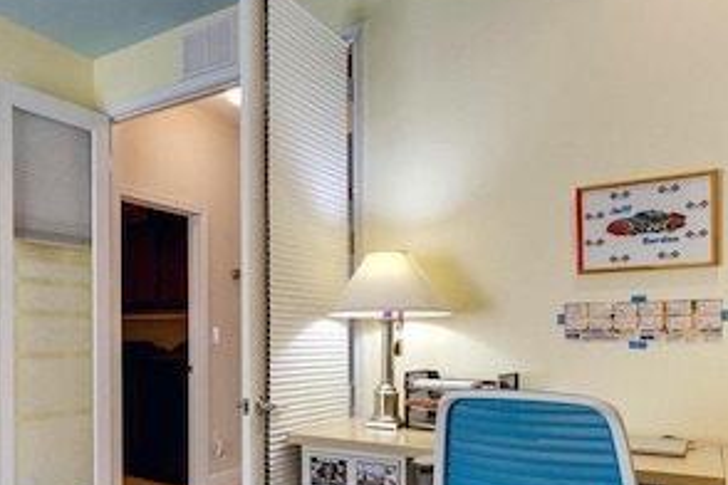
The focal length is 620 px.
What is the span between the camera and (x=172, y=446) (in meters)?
4.44

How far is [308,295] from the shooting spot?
94.6 inches

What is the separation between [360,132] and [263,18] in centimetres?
74

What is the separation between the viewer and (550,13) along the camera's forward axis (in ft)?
8.72

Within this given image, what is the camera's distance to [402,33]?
9.44 ft

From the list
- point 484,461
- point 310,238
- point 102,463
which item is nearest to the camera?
point 484,461

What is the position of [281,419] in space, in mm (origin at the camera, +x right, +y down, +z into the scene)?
(-302, 632, 2164)

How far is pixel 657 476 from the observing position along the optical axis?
173 centimetres

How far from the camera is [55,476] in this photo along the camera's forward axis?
282 cm

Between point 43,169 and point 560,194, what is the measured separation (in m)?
2.37

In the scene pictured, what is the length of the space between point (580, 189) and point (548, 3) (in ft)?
2.29

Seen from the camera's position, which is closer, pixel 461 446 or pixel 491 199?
pixel 461 446

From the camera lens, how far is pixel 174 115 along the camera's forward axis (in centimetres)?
436

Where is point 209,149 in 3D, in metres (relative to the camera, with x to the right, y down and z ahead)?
(-1.20, -0.69, 4.71)

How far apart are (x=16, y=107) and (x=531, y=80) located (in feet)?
7.46

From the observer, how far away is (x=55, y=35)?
3.26 metres

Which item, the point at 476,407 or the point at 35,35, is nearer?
the point at 476,407

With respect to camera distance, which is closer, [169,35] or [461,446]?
[461,446]

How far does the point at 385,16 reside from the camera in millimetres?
2924

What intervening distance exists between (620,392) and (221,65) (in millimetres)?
2243

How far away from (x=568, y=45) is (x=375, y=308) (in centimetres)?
117

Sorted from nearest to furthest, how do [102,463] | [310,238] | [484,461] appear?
[484,461], [310,238], [102,463]

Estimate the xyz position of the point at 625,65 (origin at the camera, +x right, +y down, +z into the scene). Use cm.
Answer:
(81, -57, 254)
